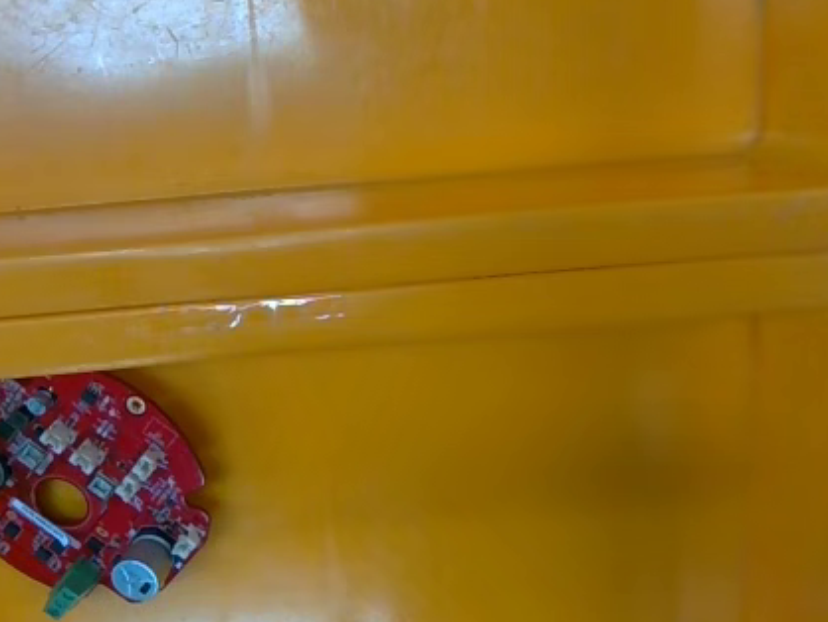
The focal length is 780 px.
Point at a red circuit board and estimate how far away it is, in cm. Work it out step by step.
Location: (129, 466)
Endpoints: (4, 481), (203, 481)
Size in the image = 203 - 4 = 199 px
Real size ~ 6.9 cm
Distance from the camera = focal length * real size / size in the image = 780 * 6.9 / 199 = 27.0 cm
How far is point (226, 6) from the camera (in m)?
0.228
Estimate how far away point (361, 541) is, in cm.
27.6
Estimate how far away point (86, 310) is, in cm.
18.6
